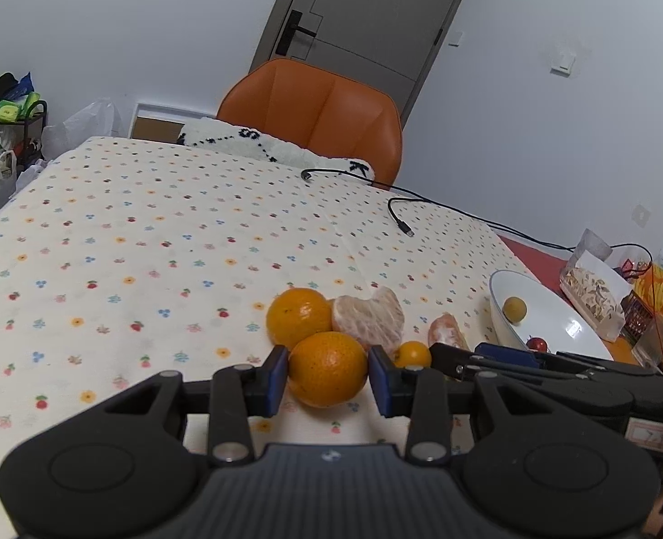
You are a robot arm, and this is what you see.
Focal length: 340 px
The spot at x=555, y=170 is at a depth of 92.3 cm.
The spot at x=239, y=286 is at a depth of 23.0 cm.
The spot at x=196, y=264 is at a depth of 23.1 cm.
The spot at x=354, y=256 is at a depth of 32.7 cm.
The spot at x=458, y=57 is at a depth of 135.8 cm.
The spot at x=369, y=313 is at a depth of 20.5 cm.
